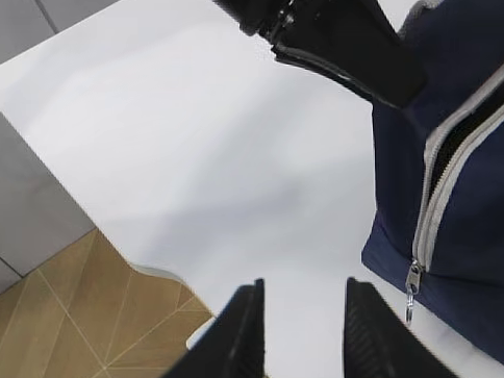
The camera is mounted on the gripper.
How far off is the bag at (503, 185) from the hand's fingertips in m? 0.156 meters
